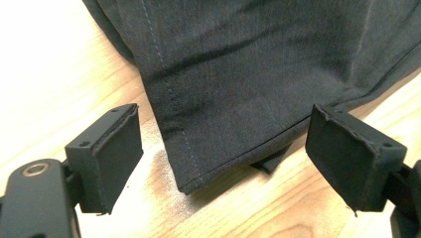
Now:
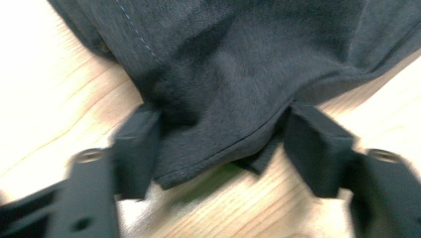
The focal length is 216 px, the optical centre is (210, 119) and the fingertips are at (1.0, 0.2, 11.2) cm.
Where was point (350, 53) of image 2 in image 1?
[352, 72]
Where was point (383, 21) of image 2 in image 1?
[380, 47]
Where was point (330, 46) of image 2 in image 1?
[334, 66]
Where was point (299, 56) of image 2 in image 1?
[308, 76]
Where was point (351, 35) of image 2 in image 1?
[353, 56]
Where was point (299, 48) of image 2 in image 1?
[308, 69]
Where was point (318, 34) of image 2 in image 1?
[324, 56]
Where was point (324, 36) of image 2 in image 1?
[329, 58]
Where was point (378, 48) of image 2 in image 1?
[376, 71]
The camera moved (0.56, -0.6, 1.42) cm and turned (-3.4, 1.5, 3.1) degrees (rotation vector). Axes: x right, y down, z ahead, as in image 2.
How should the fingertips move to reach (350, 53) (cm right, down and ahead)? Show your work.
Same point in image 1: (352, 72)
Lens distortion: small
Corrected for the turn = (352, 72) rotated by (3.4, -1.5, -3.1) degrees = (343, 52)
Shift in x = 343 − 350 = -7 px, too small to triangulate
Depth by eye ≈ 10.9 cm
Right of the camera ≈ 7.2 cm
Down from the camera ≈ -3.4 cm
Offset = (right, down, depth) − fingertips = (7.2, -3.4, 10.9) − (1.0, 0.2, 11.2) = (6.2, -3.6, -0.3) cm
Between the fingers? no
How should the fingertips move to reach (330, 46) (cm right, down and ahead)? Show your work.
Same point in image 1: (334, 66)
Lens distortion: small
Corrected for the turn = (334, 66) rotated by (3.4, -1.5, -3.1) degrees = (325, 47)
Shift in x = 325 − 330 = -5 px, too small to triangulate
Depth by eye ≈ 10.5 cm
Right of the camera = (x − centre x) × depth / focal length = (330 − 210) × 10.5 / 216 = 5.8 cm
Down from the camera = (y − centre y) × depth / focal length = (46 − 119) × 10.5 / 216 = -3.5 cm
Offset = (right, down, depth) − fingertips = (5.8, -3.5, 10.5) − (1.0, 0.2, 11.2) = (4.8, -3.7, -0.7) cm
Between the fingers? no
